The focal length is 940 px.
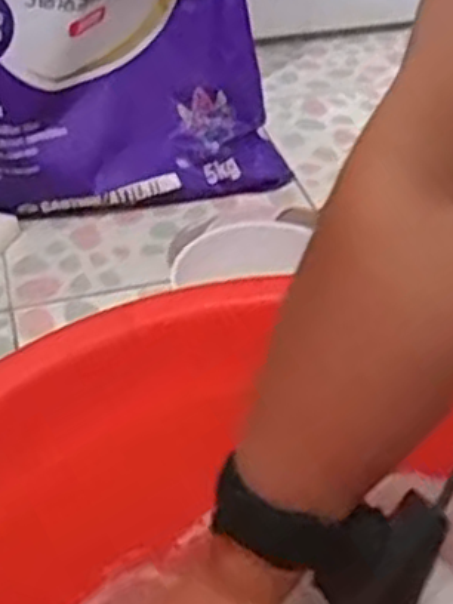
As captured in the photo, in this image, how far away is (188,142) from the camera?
980 millimetres

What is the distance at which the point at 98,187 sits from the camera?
0.95 metres

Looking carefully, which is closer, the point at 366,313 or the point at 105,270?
the point at 366,313

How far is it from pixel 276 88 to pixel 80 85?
0.36 m

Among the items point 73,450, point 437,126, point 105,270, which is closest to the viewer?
point 437,126

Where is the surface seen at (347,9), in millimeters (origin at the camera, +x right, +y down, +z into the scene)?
(173, -418, 1320)

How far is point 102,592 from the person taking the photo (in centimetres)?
57.0

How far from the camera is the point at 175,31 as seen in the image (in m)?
0.97

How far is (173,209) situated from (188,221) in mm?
29

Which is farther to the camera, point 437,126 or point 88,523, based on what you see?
point 88,523

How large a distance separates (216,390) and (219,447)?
0.126 ft

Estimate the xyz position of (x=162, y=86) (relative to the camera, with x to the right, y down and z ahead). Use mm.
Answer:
(-67, -224, 965)

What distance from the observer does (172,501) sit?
1.870ft

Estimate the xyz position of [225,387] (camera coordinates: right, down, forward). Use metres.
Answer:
(-0.001, 0.049, 0.565)

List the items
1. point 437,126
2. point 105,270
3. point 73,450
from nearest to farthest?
point 437,126
point 73,450
point 105,270

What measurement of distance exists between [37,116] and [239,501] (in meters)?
0.59

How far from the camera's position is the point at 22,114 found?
90.7 cm

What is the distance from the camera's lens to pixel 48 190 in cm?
93.5

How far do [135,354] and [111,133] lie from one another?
464mm

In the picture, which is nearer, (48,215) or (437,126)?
(437,126)

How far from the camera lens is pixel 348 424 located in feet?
1.21

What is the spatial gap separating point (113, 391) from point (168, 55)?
52.9 cm

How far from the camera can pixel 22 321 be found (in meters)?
0.84
